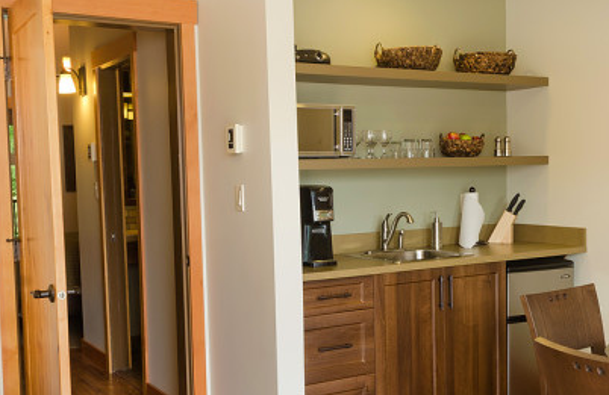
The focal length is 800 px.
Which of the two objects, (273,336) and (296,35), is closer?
(273,336)

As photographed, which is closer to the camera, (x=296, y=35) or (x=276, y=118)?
(x=276, y=118)

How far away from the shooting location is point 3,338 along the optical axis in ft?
11.7

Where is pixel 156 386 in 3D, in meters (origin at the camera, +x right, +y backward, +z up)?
(-0.86, -4.76, -1.11)

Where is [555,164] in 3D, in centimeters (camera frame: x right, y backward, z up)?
(147, -460, 20)

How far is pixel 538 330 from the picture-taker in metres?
2.93

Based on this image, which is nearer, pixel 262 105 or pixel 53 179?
pixel 53 179

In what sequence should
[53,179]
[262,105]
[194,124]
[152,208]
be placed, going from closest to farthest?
[53,179]
[262,105]
[194,124]
[152,208]

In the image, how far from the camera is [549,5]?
461cm

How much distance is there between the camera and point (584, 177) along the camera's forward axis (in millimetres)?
4399

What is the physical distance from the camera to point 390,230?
4522 millimetres

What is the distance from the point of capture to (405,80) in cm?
426

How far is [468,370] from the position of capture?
4049 mm

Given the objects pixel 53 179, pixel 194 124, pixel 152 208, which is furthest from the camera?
pixel 152 208

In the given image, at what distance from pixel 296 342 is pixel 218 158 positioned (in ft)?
3.23

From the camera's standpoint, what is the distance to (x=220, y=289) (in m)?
3.90

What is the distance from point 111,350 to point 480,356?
273 cm

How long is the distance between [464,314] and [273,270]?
1208 millimetres

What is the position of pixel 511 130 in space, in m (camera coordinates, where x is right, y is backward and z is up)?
(1.29, -4.92, 0.42)

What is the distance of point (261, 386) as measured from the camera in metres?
3.49

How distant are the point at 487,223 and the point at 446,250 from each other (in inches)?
19.5

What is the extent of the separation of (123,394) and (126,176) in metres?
1.41

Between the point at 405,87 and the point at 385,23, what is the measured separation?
1.22 feet
